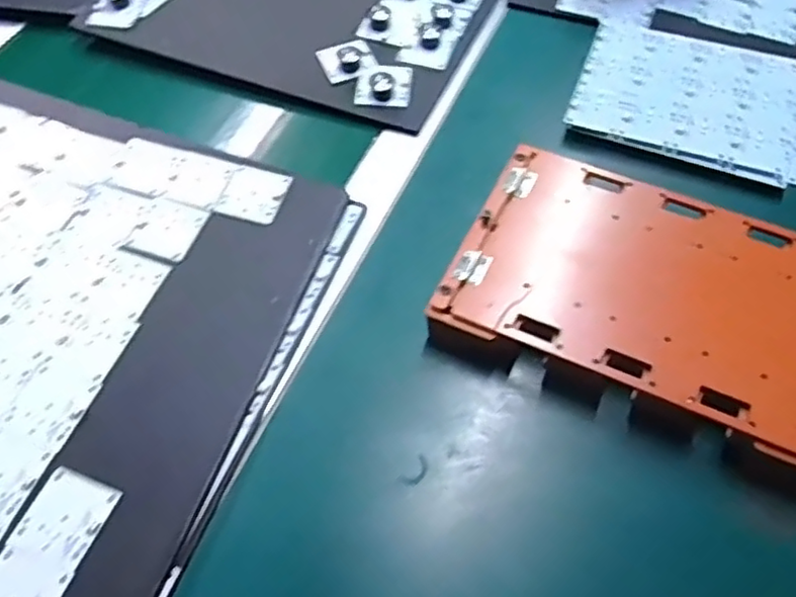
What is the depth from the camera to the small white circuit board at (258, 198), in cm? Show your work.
Edges: (213, 211), (292, 178)
True size across the line of sight ≈ 6.7 cm
Size in the image = √((292 - 213)² + (211 - 178)²) = 86 px
Focal length ≈ 670 px
Depth = focal length · true size / size in the image = 670 · 6.7 / 86 = 52.2 cm
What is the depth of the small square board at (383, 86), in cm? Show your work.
Edges: (354, 88), (411, 88)
True size across the line of sight ≈ 5.1 cm
Size in the image = 411 - 354 = 57 px
Depth = focal length · true size / size in the image = 670 · 5.1 / 57 = 59.9 cm
